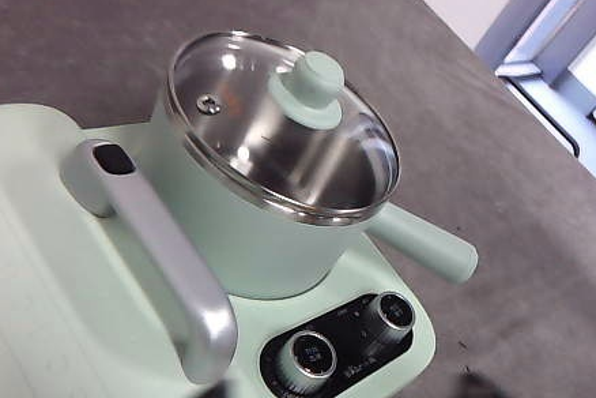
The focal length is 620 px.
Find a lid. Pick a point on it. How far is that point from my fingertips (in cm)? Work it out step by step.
Where the fingertips would meet: at (352, 394), depth ~ 12.3 cm
Lid: at (270, 115), depth ~ 36.1 cm
Ahead = object depth - fingertip depth = 36.1 - 12.3 = 23.8 cm
Right of the fingertips ~ -4.6 cm
Down from the fingertips ~ -10.6 cm
Distance = sqrt(ahead**2 + right**2 + down**2) = sqrt(23.8**2 + (-4.6)**2 + (-10.6)**2) = 26.5 cm
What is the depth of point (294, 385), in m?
0.360
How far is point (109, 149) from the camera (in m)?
0.322
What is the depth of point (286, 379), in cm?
36.1
